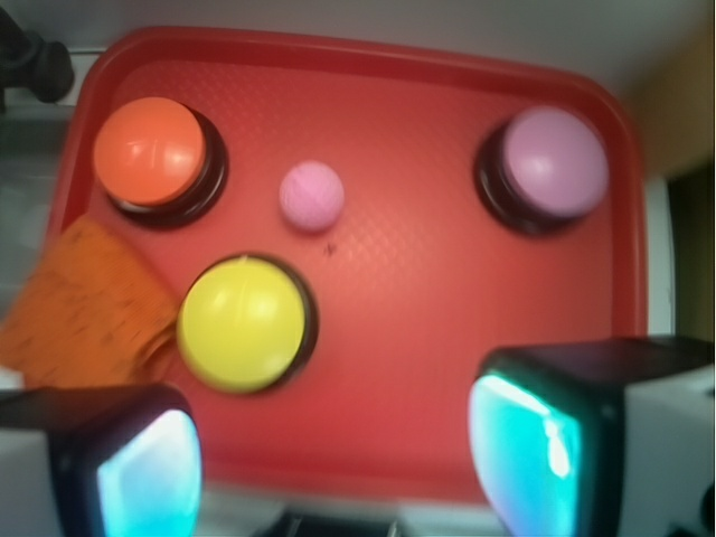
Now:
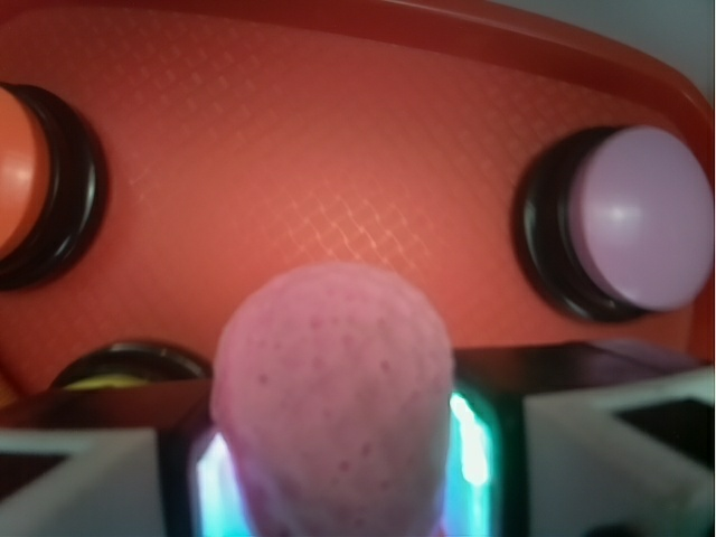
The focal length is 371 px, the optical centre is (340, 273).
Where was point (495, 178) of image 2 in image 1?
[463, 156]
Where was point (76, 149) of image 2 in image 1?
[211, 149]
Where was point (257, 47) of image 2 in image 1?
[312, 89]
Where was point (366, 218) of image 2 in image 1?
[385, 184]
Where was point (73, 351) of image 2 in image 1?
[204, 276]
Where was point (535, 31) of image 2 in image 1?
[478, 68]
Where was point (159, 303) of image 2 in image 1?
[260, 242]
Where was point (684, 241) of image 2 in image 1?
[582, 176]
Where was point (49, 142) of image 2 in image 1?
[199, 143]
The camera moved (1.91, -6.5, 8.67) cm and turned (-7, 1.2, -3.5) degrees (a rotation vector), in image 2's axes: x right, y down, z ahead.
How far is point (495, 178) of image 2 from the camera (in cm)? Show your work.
Same point in image 1: (463, 156)
Lens distortion: small
Without the rotation = (463, 156) rotated by (7, -1.2, 3.5) degrees = (469, 113)
Parallax in y = 113 - 178 = -65 px
Pixels from centre = 113 - 273 = -160 px
Depth = (focal length * move down - pixels from centre * move ahead) / parallax = (371 * (-6.5) - (-160) * 8.67) / (-65) = (-2411.5 - (-1387.2)) / (-65) = -1024.3 / (-65) = 15.8 cm
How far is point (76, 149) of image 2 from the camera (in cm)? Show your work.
Same point in image 1: (211, 149)
Lens distortion: too large to triangulate
Depth ≈ 13.4 cm
